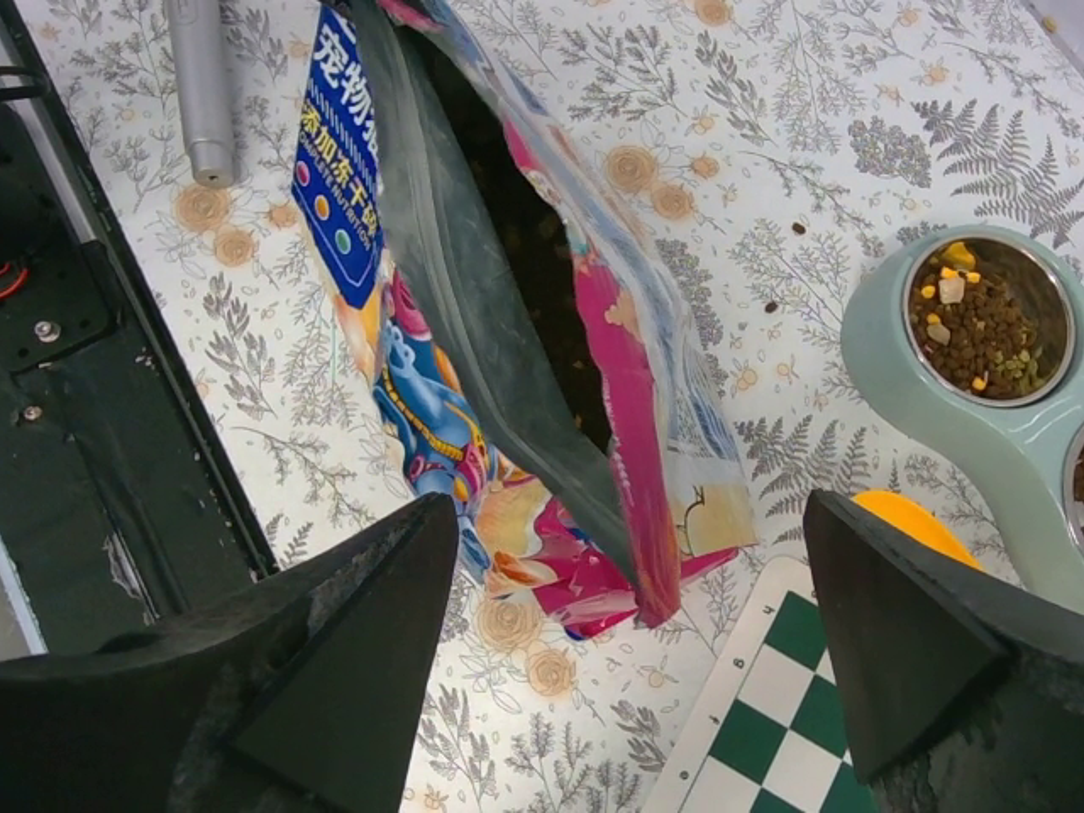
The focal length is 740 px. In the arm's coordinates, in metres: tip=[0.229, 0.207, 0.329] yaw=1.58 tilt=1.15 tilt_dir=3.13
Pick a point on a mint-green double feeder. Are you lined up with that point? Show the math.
Mint-green double feeder: at (1013, 441)
Spot straight below the gripper: (606, 585)
Gap right in the image ≈ 0.249 m
Gap up in the image ≈ 0.084 m
Image right, in the arm's axes = (cos(yaw), sin(yaw)) = (cos(1.58), sin(1.58)) = (-0.009, 1.000)
Image up, in the arm's axes = (-sin(yaw), cos(yaw)) = (-1.000, -0.009)
Move = gap right × image right + gap up × image up = 0.249 × (-0.009, 1.000) + 0.084 × (-1.000, -0.009) = (-0.086, 0.248) m
New position = tip + move = (0.229, 0.207) + (-0.086, 0.248) = (0.143, 0.455) m
Distance to move = √((-0.086)² + 0.248²) = 0.262 m
Lined up (within 0.02 m)? 0.262 ≥ 0.02, so no
